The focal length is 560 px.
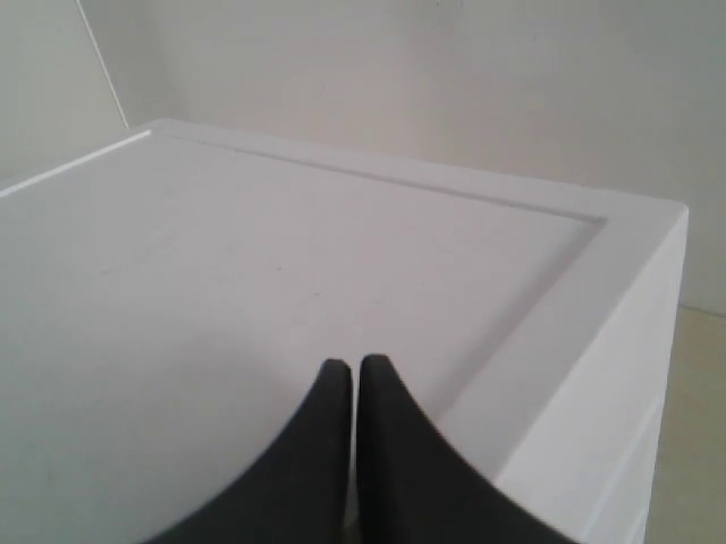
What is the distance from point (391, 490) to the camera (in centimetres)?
7.1

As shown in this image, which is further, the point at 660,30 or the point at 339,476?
the point at 660,30

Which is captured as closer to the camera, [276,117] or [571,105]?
[571,105]

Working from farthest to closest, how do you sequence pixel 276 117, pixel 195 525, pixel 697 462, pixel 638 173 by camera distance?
pixel 276 117
pixel 638 173
pixel 697 462
pixel 195 525

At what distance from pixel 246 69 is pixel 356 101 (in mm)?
185

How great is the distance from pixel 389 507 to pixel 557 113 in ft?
1.519

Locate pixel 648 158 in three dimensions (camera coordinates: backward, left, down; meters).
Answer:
(-0.448, -0.227, -0.073)

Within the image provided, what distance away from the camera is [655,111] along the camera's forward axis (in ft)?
1.403

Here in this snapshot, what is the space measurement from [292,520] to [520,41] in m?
0.473

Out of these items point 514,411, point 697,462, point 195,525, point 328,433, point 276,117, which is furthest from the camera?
point 276,117

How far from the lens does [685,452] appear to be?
0.373 meters

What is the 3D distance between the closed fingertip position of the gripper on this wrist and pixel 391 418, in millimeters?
31

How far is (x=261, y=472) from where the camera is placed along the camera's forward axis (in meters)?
0.074

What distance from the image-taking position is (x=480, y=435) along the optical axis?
0.116m

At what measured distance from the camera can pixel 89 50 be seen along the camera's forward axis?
0.932m

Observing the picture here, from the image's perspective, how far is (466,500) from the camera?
0.224 feet

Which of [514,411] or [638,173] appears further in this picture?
[638,173]

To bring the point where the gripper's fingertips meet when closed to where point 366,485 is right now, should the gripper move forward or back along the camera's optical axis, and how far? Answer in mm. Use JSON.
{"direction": "back", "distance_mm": 25}

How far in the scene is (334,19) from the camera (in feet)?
1.915

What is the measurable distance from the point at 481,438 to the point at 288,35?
1.983ft

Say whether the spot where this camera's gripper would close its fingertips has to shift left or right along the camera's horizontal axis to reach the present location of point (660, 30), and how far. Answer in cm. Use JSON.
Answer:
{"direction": "right", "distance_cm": 21.1}

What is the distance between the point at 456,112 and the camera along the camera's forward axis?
1.771 feet

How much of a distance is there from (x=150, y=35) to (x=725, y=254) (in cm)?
77.1

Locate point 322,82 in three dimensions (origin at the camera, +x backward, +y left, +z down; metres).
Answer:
(-0.637, 0.045, -0.191)

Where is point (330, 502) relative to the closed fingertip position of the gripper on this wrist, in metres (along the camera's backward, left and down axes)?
(0.052, 0.003, -0.001)

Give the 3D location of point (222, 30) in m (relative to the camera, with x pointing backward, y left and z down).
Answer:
(-0.710, 0.175, -0.278)

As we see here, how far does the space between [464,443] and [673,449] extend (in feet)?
1.104
